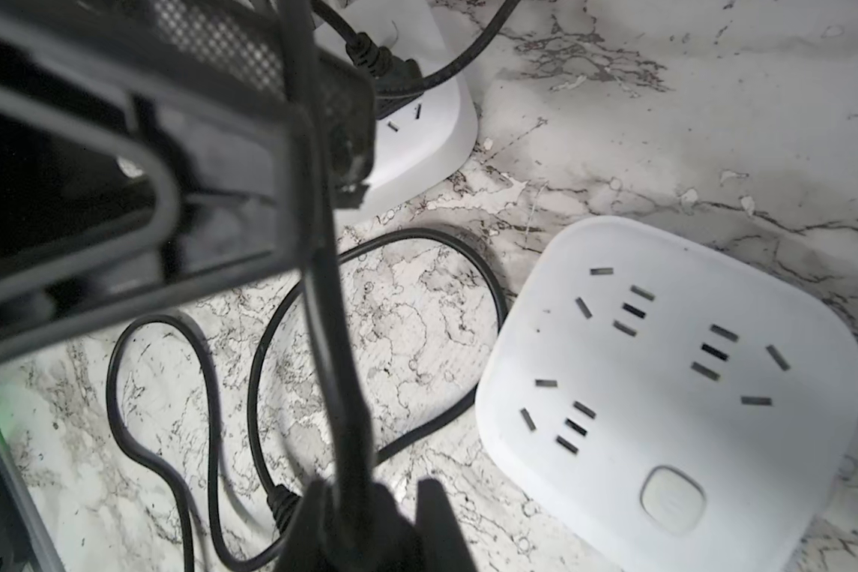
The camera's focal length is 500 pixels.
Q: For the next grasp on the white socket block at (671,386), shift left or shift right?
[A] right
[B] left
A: [A]
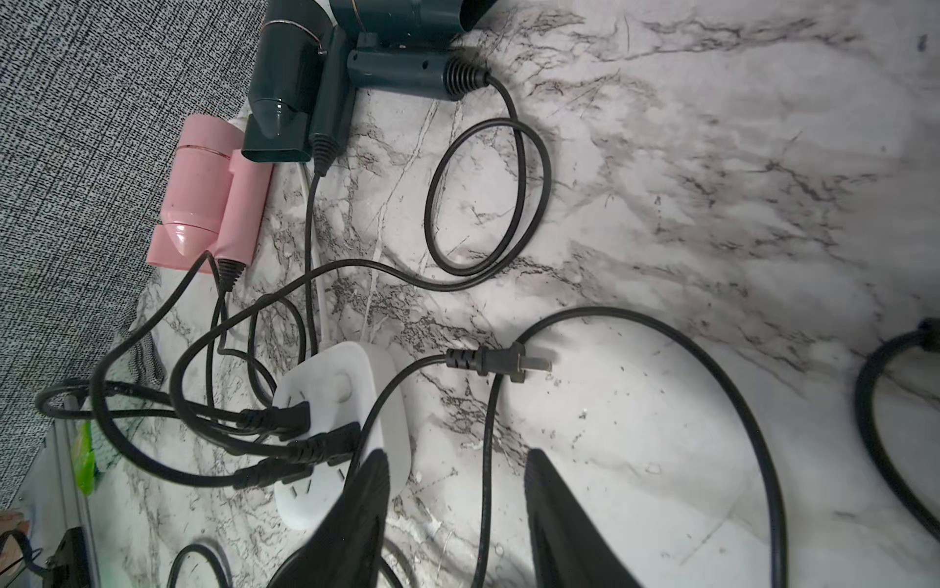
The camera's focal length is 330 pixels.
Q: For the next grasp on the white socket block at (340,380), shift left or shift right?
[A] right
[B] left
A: [B]
